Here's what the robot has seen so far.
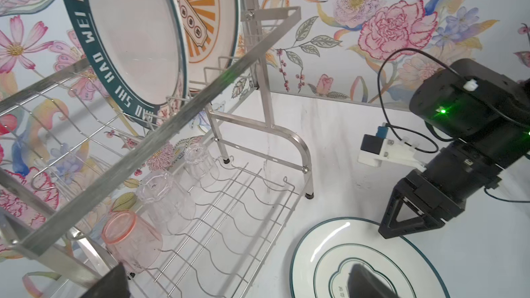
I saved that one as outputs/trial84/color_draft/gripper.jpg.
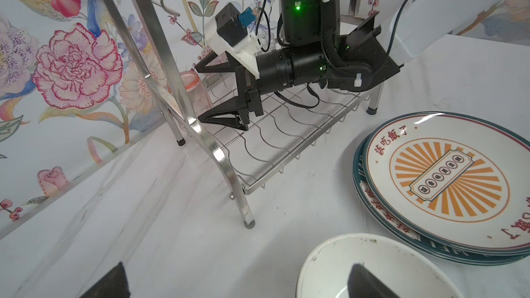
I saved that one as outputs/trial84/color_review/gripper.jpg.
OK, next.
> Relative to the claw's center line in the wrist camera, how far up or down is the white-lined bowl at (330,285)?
Down: 11.7 centimeters.
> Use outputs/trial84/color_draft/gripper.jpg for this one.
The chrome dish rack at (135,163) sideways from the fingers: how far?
Left: 6.0 centimeters.
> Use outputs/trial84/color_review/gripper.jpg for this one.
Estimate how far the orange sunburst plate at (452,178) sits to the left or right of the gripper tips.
Right: 28.6 centimeters.
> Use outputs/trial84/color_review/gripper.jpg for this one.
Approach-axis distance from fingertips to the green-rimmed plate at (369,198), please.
17.7 centimeters.
